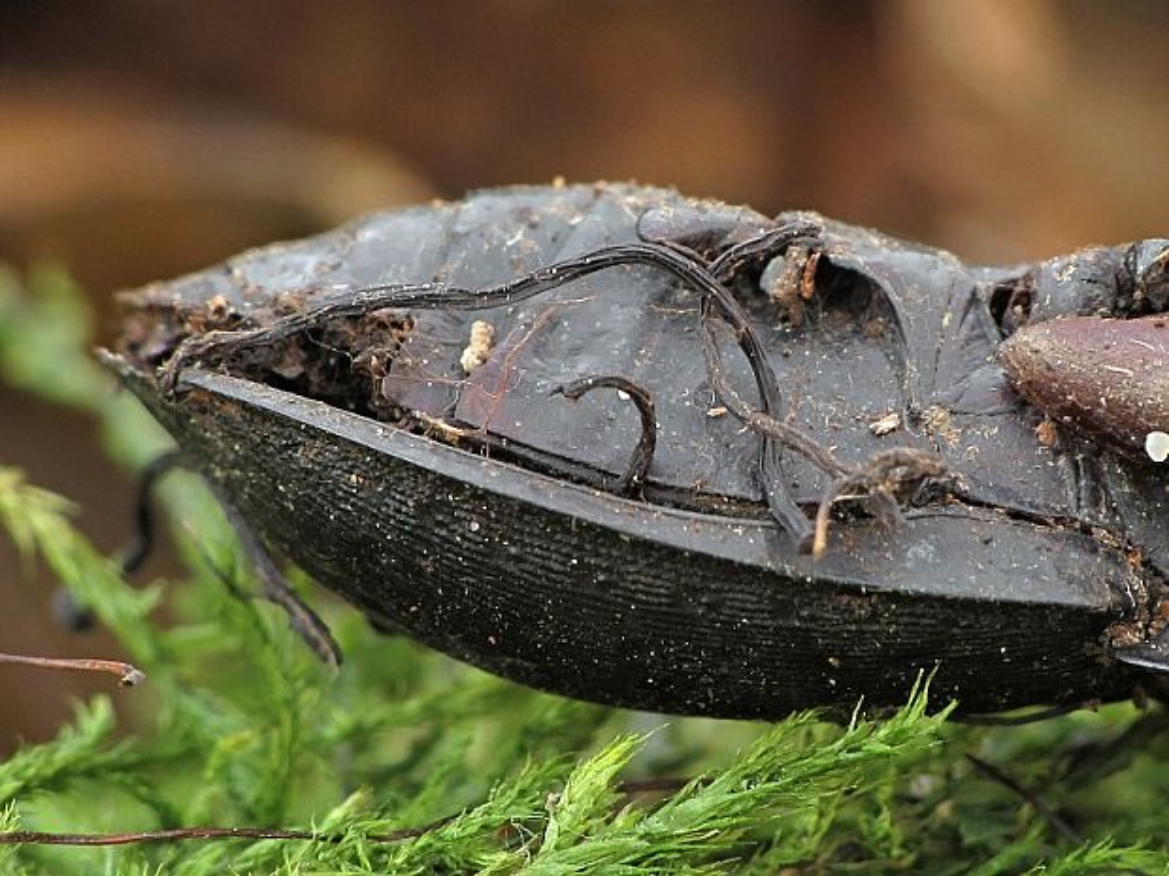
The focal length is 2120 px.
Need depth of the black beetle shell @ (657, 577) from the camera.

By my estimate, the black beetle shell @ (657, 577) is 3.2 cm from the camera.

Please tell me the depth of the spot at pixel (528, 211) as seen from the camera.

By my estimate, the spot at pixel (528, 211) is 3.6 cm from the camera.

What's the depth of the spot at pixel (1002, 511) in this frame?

The camera's distance to the spot at pixel (1002, 511) comes out to 3.3 cm.

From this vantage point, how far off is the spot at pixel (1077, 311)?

The spot at pixel (1077, 311) appears at a camera distance of 3.4 cm.

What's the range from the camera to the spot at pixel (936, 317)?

By my estimate, the spot at pixel (936, 317) is 3.5 cm from the camera.

